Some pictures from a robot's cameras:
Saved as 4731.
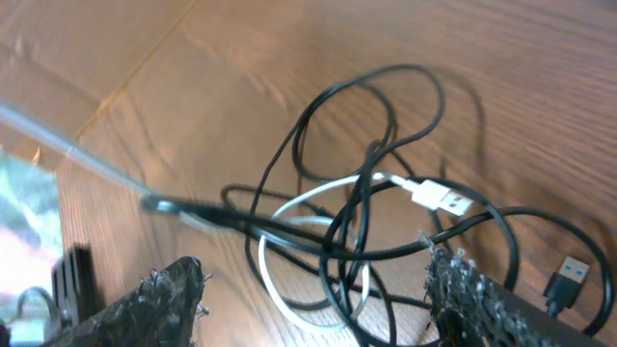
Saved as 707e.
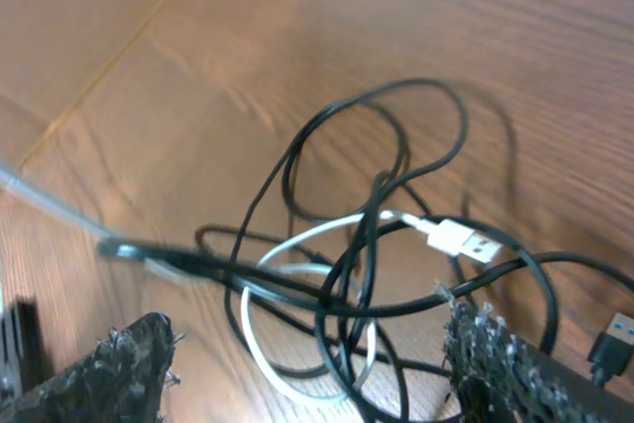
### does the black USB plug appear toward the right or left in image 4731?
right

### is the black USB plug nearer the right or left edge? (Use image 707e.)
right

